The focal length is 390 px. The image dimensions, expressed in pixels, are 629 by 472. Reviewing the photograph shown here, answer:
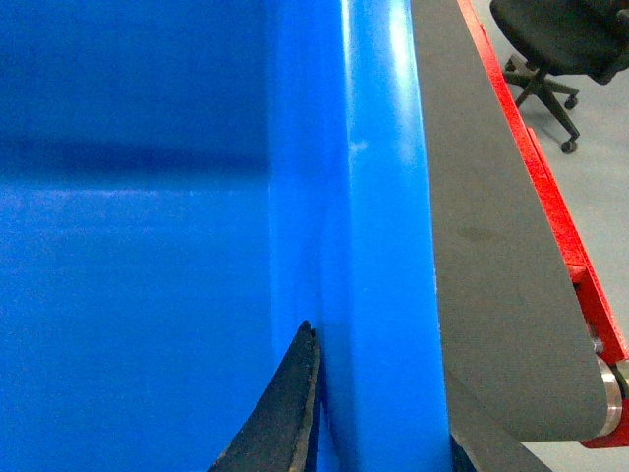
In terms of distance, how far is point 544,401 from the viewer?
1.181 ft

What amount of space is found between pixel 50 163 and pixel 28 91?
0.137ft

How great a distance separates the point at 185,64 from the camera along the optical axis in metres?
0.226

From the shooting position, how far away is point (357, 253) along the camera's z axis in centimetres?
6.6

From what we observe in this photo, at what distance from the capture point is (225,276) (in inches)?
8.58

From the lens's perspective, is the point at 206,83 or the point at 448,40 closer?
the point at 206,83

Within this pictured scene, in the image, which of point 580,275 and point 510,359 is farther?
point 580,275

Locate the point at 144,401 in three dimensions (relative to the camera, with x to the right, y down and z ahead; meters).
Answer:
(-0.089, 0.080, 0.199)

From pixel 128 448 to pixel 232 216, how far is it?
130 millimetres

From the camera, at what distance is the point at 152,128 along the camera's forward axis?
23.3 cm

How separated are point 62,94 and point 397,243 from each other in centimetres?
24.2

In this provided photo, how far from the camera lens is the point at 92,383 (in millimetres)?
198

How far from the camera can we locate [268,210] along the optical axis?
230mm

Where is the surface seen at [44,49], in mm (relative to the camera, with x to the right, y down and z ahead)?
(-152, -107, 216)

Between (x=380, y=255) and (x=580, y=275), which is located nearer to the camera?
(x=380, y=255)

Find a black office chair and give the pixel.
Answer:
(560,39)

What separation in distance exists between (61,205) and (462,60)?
2.266 ft

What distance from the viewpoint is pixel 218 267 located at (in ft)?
0.718
